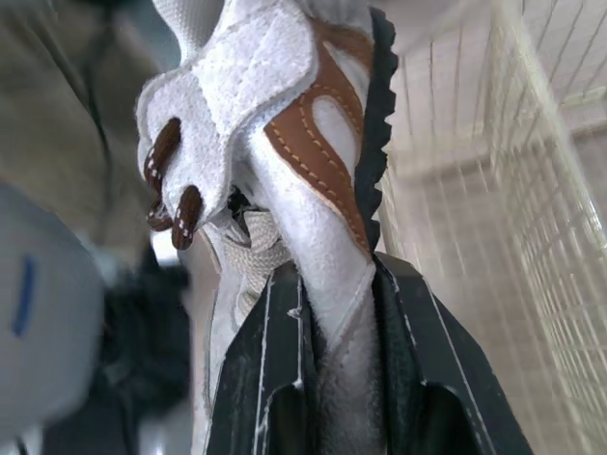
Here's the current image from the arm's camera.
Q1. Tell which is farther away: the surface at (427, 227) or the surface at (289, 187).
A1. surface at (427, 227)

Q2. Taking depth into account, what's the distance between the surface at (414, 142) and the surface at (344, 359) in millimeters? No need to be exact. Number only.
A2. 227

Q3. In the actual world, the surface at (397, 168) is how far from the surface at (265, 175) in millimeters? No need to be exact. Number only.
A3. 210

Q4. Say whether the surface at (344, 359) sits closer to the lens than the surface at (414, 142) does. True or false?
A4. true

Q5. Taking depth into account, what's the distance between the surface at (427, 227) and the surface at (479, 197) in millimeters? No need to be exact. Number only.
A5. 37

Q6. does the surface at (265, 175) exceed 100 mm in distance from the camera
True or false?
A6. false

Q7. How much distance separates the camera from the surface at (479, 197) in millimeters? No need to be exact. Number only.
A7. 244

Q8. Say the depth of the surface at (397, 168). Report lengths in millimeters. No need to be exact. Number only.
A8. 267

